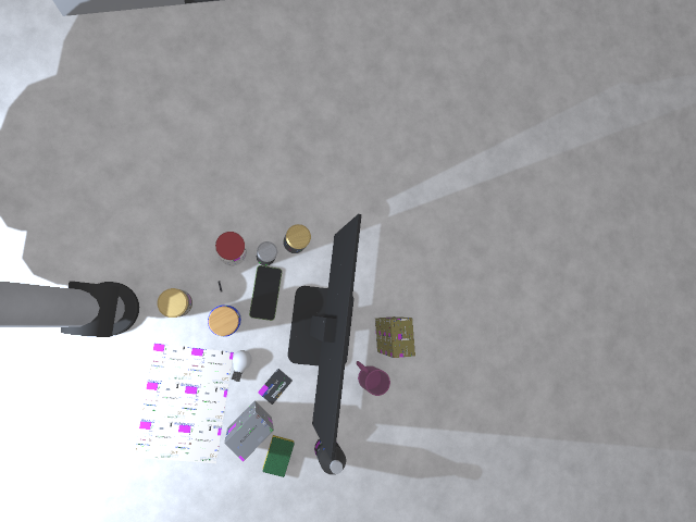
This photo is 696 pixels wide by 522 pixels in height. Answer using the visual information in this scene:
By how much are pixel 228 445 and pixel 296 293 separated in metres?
0.433

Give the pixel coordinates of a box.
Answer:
(248, 431)

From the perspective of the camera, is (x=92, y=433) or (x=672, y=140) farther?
(x=672, y=140)

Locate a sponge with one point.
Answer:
(278,456)

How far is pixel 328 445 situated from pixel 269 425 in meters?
0.236

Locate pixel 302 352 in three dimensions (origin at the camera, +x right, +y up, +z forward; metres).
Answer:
(-0.127, -0.258, 1.398)

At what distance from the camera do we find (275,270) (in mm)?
1406

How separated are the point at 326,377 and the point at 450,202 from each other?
0.682 metres

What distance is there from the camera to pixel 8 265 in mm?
1286

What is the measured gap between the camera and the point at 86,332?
3.610ft

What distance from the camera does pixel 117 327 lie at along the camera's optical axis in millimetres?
1289

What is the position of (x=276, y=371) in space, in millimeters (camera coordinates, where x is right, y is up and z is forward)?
(-198, -307, 1388)

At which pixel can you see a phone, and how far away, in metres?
(265, 293), 1.395 metres

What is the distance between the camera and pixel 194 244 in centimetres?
137.9

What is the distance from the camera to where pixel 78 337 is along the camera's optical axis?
1302 millimetres

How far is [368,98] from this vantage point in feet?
4.971

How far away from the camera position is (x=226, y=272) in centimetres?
138.8

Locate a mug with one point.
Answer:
(374, 381)

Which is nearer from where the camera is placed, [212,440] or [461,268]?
[212,440]

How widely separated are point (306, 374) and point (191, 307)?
366 mm
